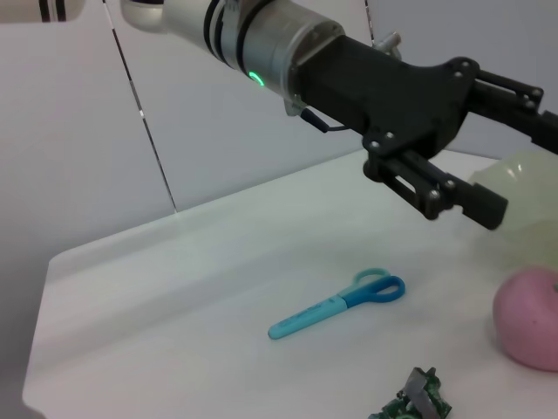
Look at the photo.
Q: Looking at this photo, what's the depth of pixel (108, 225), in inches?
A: 33.0 inches.
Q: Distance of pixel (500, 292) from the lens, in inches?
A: 13.4 inches.
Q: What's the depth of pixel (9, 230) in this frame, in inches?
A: 31.3 inches.
